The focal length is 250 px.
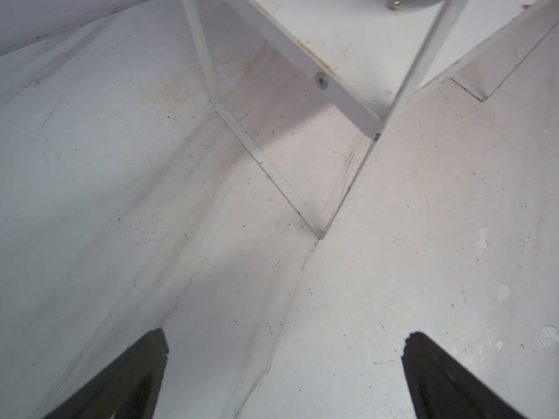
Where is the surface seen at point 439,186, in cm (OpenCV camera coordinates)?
(18.1, -2.5, 27.0)

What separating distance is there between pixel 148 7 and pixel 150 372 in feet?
1.596

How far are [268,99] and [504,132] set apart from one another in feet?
0.985

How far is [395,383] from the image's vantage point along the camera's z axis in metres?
0.204

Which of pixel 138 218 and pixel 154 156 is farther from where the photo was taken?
pixel 154 156

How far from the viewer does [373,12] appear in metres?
0.125

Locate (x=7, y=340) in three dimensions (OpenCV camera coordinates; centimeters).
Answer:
(-23.6, 10.7, 22.4)

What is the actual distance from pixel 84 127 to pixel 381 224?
36.4 cm

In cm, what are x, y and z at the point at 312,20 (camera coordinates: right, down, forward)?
(1.7, -8.9, 12.2)

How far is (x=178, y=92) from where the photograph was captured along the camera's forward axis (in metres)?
0.325

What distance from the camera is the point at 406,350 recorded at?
0.308 ft

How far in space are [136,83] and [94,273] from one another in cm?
23.2

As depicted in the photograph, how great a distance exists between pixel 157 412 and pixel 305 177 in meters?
0.237

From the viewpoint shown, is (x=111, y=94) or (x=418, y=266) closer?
(x=418, y=266)

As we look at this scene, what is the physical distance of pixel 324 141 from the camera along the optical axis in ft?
0.964

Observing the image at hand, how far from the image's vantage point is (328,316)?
22.4 cm

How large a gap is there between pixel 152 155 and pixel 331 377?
0.928 ft

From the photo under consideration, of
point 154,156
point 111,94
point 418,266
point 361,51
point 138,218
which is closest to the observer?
point 361,51

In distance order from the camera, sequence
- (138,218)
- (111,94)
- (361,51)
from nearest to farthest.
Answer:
(361,51)
(138,218)
(111,94)

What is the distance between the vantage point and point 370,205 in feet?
0.863

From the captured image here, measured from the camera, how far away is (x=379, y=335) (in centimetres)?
21.7

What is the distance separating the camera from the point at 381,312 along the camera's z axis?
0.224m

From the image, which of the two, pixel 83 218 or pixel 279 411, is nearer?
pixel 279 411
